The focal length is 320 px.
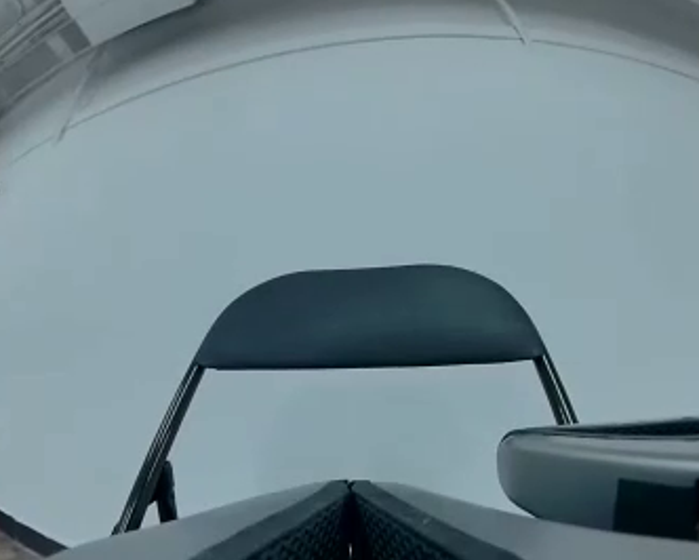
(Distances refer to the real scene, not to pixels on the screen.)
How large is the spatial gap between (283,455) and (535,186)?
112.6 cm

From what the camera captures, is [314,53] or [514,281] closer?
[514,281]

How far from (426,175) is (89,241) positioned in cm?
139.8

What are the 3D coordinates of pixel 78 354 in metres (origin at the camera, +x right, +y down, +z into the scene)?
(-1.009, 0.244, 0.945)

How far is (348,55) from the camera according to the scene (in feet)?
4.623

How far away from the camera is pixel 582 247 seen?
859 millimetres

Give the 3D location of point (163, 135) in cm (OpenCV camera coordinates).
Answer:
(-88.8, -72.2, 137.8)

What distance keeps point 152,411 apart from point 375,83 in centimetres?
150.3

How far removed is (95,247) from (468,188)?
1470mm

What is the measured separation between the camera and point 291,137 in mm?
1225

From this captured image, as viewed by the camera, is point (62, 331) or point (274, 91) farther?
point (274, 91)

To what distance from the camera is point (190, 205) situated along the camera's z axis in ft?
3.790

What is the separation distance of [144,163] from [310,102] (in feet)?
2.635

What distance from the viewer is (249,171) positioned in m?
1.179

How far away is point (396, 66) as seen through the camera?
132.5 cm

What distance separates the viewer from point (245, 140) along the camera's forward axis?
1261 millimetres

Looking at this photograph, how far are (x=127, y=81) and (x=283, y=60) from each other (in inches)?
45.80

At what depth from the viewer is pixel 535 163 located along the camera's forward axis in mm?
1017

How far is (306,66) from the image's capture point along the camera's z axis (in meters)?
1.425

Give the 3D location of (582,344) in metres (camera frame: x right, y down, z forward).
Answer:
(0.636, 0.157, 0.740)

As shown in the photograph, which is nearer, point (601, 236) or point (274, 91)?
point (601, 236)
